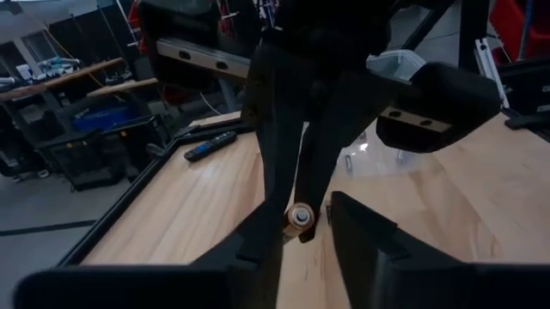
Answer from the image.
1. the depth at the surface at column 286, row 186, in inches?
Roughly 4.7 inches.
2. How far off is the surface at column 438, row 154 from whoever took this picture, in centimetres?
About 44.4 centimetres.
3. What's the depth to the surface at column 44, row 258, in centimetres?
It's 191.8 centimetres away.
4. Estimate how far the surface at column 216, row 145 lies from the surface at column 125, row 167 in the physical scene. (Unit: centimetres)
That's roughly 230.9 centimetres.
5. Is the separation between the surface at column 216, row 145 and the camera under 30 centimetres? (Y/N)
N
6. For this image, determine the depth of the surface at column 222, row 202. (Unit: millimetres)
482 millimetres, roughly.
